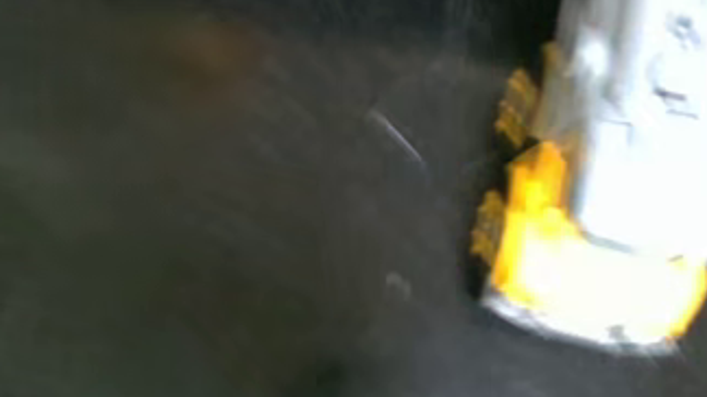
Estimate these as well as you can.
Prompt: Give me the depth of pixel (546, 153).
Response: 7.9 in

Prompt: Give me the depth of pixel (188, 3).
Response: 10.4 in

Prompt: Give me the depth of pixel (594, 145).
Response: 7.2 in

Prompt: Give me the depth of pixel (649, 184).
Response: 7.1 in

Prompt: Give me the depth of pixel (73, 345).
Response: 8.9 in

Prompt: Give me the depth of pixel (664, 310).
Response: 7.8 in

